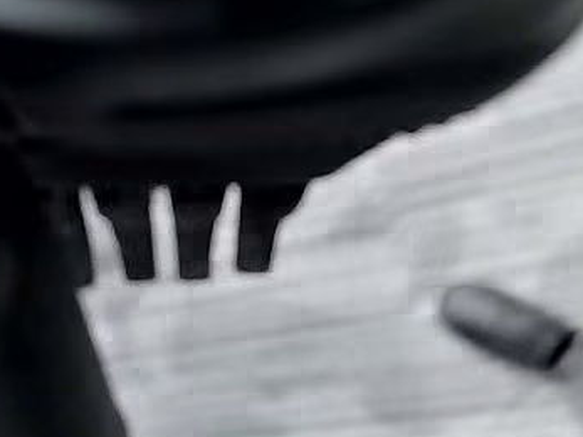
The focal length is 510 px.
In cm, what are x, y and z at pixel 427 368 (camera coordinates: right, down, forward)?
(15.7, 17.8, 62.1)

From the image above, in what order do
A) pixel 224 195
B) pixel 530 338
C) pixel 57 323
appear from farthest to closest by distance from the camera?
pixel 530 338 → pixel 224 195 → pixel 57 323

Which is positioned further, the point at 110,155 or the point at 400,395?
the point at 400,395

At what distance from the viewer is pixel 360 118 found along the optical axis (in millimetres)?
65

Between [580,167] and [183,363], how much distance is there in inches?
20.90

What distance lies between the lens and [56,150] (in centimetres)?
5.9

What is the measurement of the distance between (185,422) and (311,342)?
0.720 feet

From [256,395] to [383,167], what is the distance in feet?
1.10

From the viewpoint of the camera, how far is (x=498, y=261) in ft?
2.06

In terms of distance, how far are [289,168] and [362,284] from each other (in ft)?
1.94

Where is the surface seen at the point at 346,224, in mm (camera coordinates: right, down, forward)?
(67, 9, 672)

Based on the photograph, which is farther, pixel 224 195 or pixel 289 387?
pixel 289 387

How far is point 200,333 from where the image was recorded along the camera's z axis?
0.70 meters

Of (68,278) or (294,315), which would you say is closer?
(68,278)

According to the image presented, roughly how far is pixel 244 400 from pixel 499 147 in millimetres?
436

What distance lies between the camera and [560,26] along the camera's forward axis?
6.5cm

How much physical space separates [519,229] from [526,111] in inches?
5.30

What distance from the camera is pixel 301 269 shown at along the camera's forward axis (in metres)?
0.68

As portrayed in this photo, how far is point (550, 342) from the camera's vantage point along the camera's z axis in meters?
0.60

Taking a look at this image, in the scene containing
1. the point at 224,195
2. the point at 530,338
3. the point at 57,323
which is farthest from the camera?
the point at 530,338

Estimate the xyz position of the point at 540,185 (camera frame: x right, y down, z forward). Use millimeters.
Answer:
(269, -32, 637)

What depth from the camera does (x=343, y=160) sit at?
0.08 meters

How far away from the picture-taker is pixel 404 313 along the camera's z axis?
2.091 ft
